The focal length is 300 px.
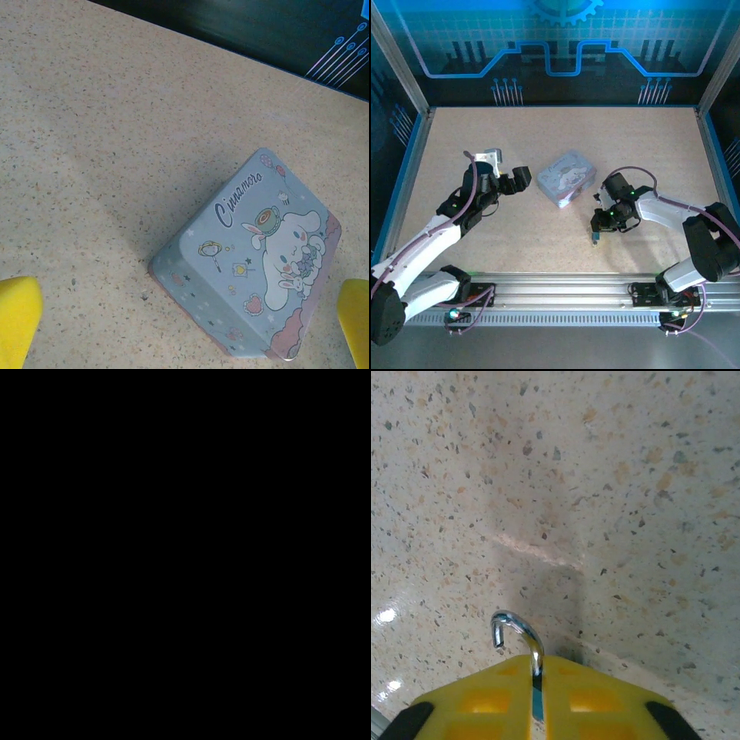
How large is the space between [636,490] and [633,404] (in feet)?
0.070

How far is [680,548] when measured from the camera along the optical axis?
0.083 metres

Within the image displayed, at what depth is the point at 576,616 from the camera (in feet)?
0.339

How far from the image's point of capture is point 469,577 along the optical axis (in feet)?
0.392

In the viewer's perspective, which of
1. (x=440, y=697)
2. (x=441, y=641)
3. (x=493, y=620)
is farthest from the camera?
(x=441, y=641)

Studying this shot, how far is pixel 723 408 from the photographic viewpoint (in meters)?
0.069

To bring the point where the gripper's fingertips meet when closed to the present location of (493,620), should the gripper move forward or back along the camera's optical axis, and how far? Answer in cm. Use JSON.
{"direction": "forward", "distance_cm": 2.1}

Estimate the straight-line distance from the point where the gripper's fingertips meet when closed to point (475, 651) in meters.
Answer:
0.051

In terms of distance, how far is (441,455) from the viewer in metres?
0.106

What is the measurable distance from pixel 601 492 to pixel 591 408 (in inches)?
0.87

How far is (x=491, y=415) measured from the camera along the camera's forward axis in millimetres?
93

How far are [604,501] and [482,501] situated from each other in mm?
44

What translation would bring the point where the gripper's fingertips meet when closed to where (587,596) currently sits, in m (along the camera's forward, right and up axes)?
(0.007, 0.016, 0.022)

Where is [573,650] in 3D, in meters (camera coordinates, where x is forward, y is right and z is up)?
(0.109, 0.006, -0.034)

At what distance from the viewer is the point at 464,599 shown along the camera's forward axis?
125 mm

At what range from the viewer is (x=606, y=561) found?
0.092 meters

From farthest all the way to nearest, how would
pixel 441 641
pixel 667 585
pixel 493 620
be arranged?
pixel 441 641
pixel 493 620
pixel 667 585

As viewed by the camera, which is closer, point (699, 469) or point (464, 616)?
point (699, 469)

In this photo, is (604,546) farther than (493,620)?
No

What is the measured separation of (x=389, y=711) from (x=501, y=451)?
0.192 meters

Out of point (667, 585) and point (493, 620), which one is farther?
point (493, 620)

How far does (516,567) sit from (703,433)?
0.068m

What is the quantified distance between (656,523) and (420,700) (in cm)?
7.2

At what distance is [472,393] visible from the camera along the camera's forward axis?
0.306 feet

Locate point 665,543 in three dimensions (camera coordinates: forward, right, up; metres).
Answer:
(0.084, 0.030, 0.003)

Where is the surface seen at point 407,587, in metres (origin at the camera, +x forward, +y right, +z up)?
(0.140, -0.071, -0.015)

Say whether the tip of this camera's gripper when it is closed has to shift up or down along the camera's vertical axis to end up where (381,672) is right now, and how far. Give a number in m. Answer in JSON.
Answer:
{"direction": "down", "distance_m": 0.038}
